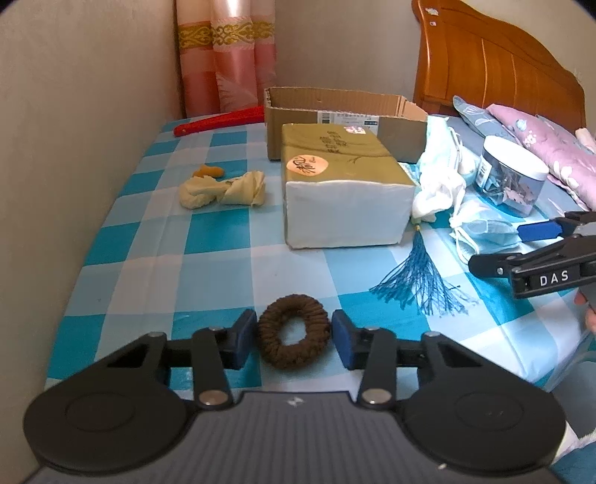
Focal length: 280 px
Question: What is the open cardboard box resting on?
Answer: The checked tablecloth

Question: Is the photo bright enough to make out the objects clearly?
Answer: Yes, the scene is well lit and the main objects are easy to see.

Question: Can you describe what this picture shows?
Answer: A black gripper is at a table with a blue and white checked cloth, holding its jaws around a brown hair tie, with boxes, a tub and other items nearby and a wooden headboard behind.

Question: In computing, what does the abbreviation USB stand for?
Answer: Universal Serial Bus

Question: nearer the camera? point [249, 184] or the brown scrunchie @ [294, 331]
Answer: The brown scrunchie @ [294, 331]

